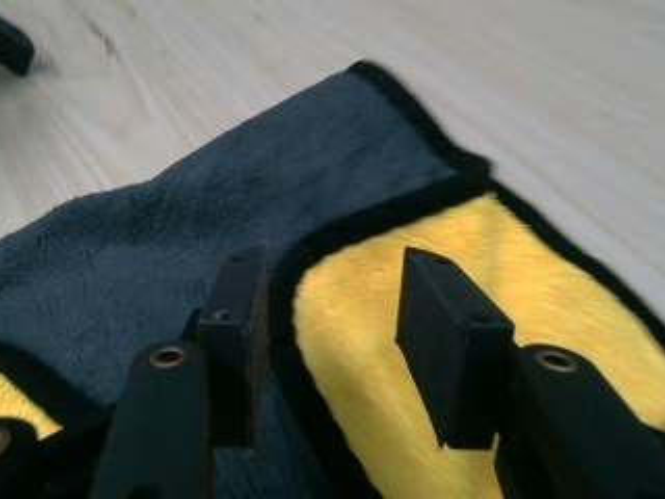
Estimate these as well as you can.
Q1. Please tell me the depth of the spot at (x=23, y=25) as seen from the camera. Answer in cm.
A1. about 26.1 centimeters

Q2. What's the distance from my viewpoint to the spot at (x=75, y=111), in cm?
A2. about 21.7 centimeters

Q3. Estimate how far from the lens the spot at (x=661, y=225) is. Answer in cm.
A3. about 17.9 centimeters

